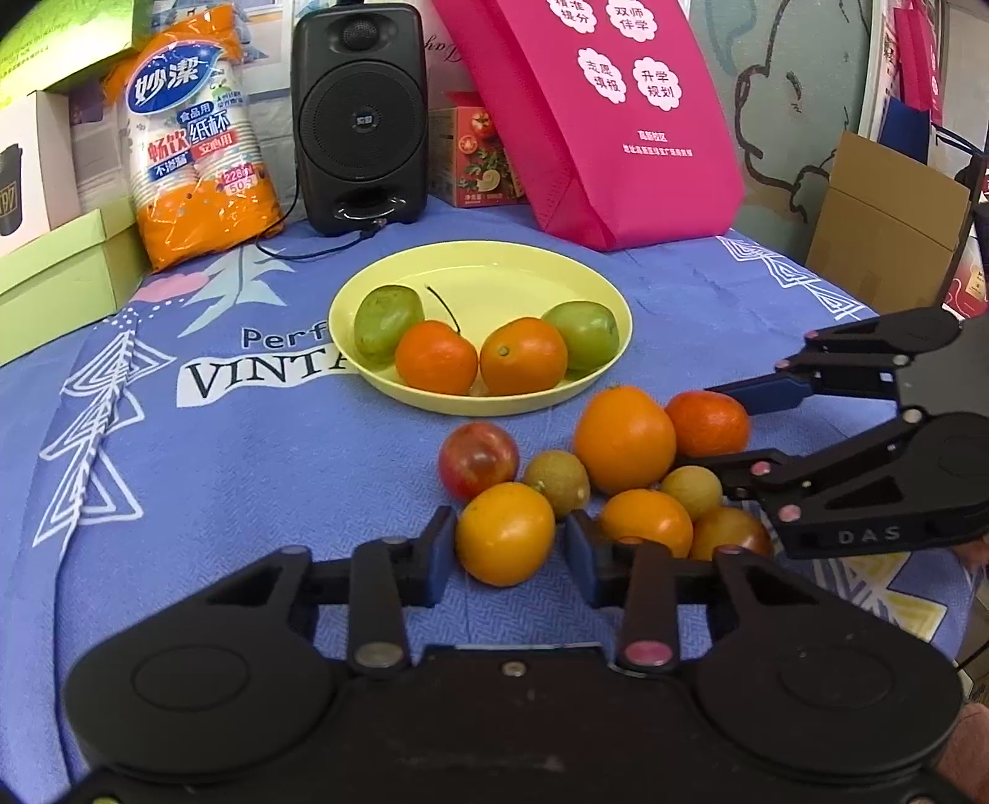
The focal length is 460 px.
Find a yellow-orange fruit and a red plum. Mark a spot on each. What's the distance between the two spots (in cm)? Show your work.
Yellow-orange fruit: at (505, 534), depth ≈ 13.7 cm
Red plum: at (478, 458), depth ≈ 16.6 cm
Gap across the image ≈ 2.3 cm
Depth gap = 16.6 - 13.7 = 2.9 cm
Straight-line distance = √(gap across the image² + depth gap²) = √(2.3² + 2.9²) = 3.7 cm
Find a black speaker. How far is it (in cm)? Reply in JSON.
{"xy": [360, 118], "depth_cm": 33.7}
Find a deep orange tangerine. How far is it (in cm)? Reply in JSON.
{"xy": [708, 422], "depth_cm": 18.2}
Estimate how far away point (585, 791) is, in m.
0.04
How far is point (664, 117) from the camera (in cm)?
42.5
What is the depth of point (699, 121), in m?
0.44
